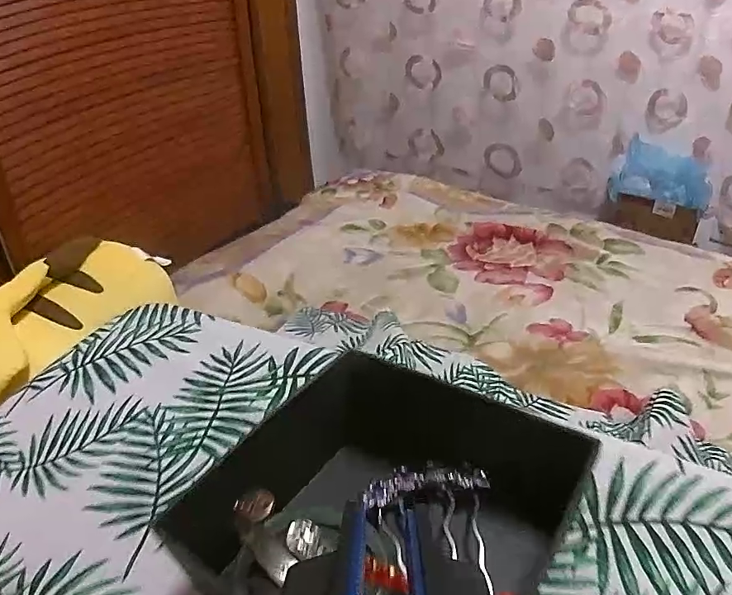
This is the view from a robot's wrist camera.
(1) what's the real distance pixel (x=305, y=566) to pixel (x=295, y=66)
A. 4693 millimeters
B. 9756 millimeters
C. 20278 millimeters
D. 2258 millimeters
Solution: D
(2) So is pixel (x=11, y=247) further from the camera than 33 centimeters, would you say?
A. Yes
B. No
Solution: A
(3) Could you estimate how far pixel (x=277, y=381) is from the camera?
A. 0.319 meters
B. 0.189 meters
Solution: A
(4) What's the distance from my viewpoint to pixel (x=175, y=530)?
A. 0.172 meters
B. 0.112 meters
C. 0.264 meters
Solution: A
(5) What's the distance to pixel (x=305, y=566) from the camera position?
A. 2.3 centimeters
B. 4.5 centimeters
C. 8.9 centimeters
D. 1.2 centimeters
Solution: C
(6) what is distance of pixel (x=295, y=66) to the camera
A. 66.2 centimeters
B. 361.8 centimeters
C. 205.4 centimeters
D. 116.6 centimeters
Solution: C
